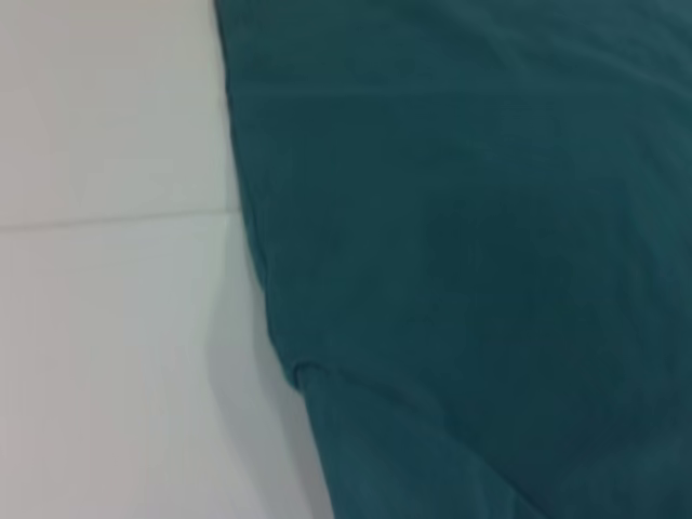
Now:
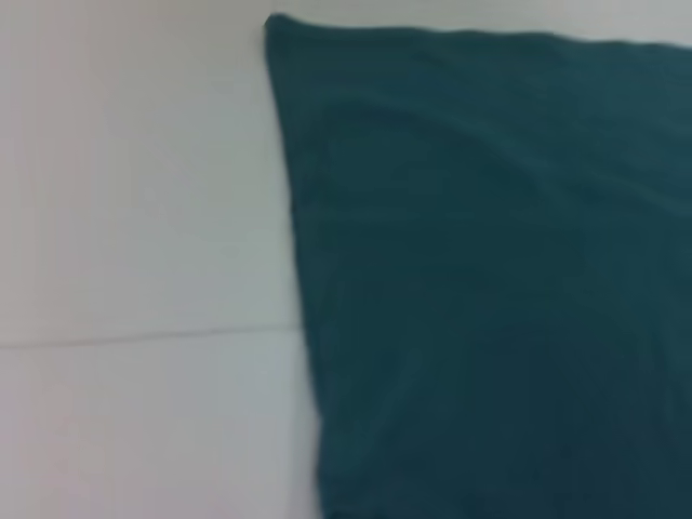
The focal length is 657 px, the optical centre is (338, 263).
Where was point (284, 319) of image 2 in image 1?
[219, 203]
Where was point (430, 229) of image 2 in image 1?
[378, 104]
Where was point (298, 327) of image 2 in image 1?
[234, 211]
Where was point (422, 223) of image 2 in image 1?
[369, 98]
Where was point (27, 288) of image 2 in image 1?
out of view
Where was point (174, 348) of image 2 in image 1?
[96, 237]
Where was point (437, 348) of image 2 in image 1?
[383, 228]
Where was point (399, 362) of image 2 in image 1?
[342, 243]
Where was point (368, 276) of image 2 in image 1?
[309, 155]
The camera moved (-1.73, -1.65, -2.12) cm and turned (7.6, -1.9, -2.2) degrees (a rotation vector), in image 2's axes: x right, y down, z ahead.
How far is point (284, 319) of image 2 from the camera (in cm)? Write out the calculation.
Same point in image 1: (219, 203)
Lens distortion: small
Corrected for the turn = (219, 203) rotated by (-7.6, 1.9, 2.2) degrees = (242, 286)
Shift in x = 242 - 284 = -42 px
Pixels from centre = 242 - 338 = -96 px
Depth = (focal length · move right - pixels from centre · move ahead) / shift = (657 · (-1.73) - (-96) · (-2.12)) / (-42) = (-1136.61 - 203.52) / (-42) = -1340.13 / (-42) = 31.9 cm
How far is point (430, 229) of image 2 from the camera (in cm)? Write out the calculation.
Same point in image 1: (378, 104)
Lens distortion: small
Corrected for the turn = (378, 104) rotated by (-7.6, 1.9, 2.2) degrees = (403, 196)
Shift in y = 196 - 229 = -33 px
Pixels from centre = 196 - 263 = -67 px
Depth = (focal length · move down - pixels from centre · move ahead) / shift = (657 · (-1.65) - (-67) · (-2.12)) / (-33) = (-1084.05 - 142.04) / (-33) = -1226.09 / (-33) = 37.2 cm
